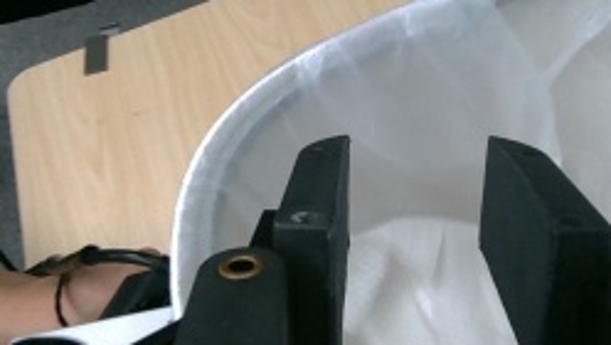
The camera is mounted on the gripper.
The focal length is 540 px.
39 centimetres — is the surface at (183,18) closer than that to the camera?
No
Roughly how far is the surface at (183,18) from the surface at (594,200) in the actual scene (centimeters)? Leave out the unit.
41.4
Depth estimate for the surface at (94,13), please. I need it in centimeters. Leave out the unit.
145.5
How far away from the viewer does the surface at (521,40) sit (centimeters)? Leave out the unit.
18.7
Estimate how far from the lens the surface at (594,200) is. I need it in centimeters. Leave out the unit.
24.2
